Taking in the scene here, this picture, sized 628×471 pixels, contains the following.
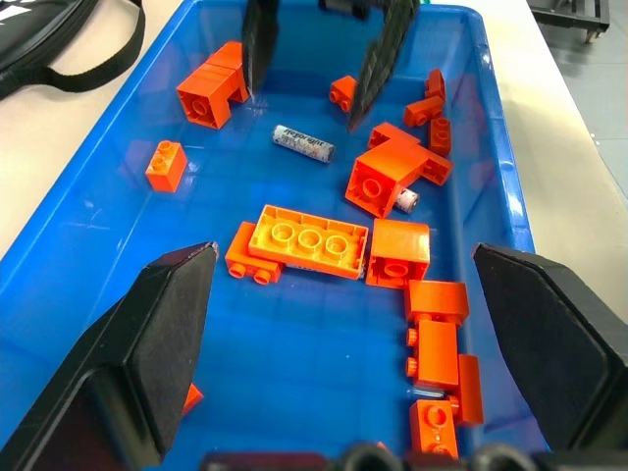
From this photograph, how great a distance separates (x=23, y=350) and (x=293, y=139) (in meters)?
0.191

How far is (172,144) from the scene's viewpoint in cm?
25.5

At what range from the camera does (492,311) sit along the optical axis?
91mm

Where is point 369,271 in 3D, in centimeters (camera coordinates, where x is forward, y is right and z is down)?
(20.4, 3.0, 1.8)

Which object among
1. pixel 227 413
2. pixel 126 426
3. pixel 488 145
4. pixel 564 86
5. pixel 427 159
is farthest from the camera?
pixel 564 86

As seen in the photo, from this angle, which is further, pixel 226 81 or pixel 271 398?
pixel 226 81

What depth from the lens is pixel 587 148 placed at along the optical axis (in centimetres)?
28.7

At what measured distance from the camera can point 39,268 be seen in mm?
174

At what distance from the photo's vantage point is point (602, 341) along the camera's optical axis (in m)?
0.060

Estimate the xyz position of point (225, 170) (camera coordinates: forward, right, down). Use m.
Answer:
(0.268, -0.060, -0.046)

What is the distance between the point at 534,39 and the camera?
1.225 feet

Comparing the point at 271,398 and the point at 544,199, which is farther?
the point at 544,199

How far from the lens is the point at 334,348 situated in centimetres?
19.7

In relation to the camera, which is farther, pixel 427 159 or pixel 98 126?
pixel 427 159

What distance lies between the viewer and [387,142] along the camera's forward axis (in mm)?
249

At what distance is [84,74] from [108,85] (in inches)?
0.73

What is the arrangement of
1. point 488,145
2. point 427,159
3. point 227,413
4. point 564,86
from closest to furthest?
point 227,413
point 488,145
point 427,159
point 564,86

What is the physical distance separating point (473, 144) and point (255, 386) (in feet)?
0.589

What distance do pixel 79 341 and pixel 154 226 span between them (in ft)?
0.622

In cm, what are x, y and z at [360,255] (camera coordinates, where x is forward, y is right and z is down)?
(20.5, 2.5, 1.0)

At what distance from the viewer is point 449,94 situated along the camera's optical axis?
29.1cm

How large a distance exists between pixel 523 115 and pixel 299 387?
0.888 feet

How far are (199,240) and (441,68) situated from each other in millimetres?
233
